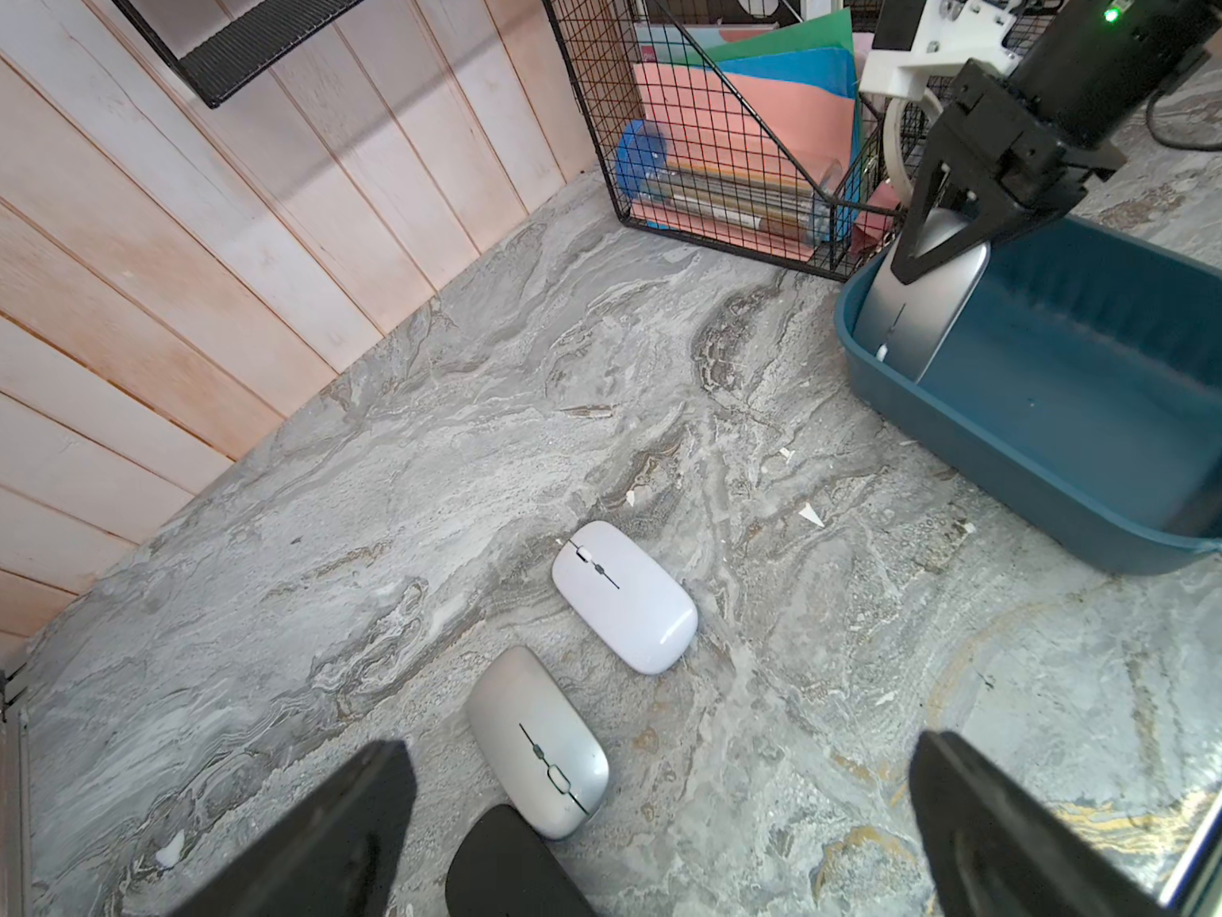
gripper opening for the mouse at (613, 584) (m) ... 0.056
object length the mouse at (613, 584) (m) ... 0.106
